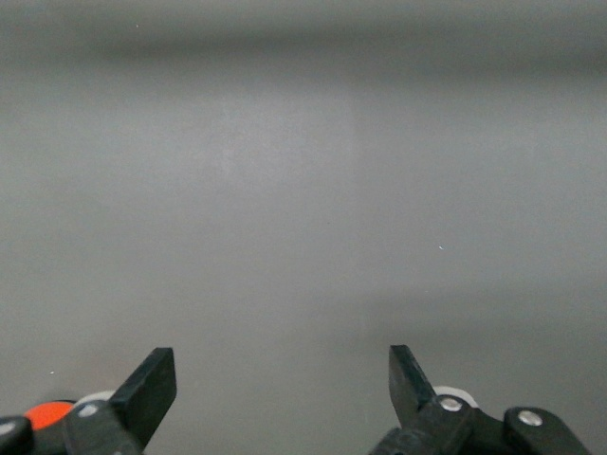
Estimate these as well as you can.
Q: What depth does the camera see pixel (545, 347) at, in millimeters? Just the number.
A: 615
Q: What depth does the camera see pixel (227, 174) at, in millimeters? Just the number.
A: 617
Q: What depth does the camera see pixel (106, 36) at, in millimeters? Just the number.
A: 607
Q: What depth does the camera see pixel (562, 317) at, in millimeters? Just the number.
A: 610
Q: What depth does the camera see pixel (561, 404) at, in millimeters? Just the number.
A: 621
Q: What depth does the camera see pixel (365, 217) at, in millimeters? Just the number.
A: 612
